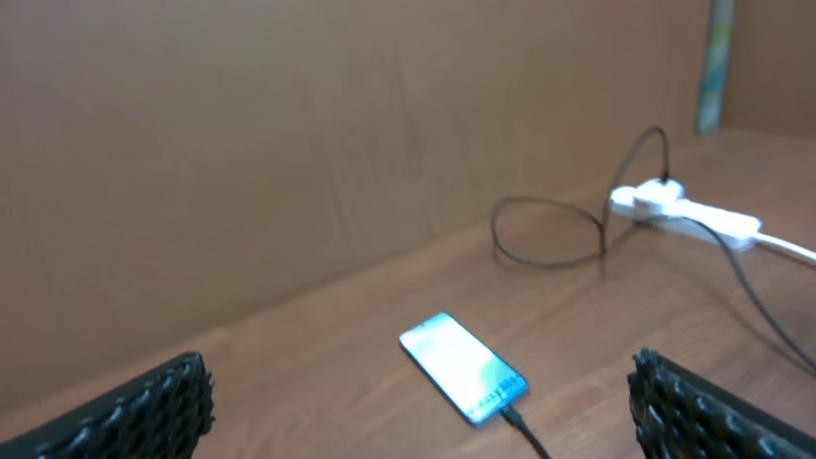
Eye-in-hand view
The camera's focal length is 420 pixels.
The along-axis distance from the fingertips to the phone works out to 0.274 metres.
Relative to the end effector, the phone falls on the right.
